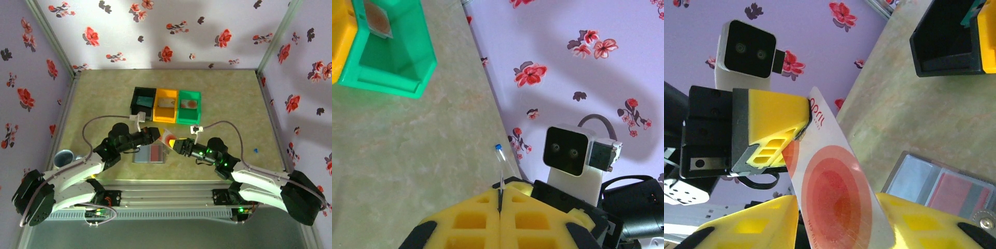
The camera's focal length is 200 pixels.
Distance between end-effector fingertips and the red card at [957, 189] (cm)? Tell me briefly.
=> Around 19.4 cm, I'd say.
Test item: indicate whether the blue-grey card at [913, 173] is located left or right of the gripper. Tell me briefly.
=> Right.
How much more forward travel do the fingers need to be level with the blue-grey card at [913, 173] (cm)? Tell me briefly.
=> I'd say 16.2 cm.
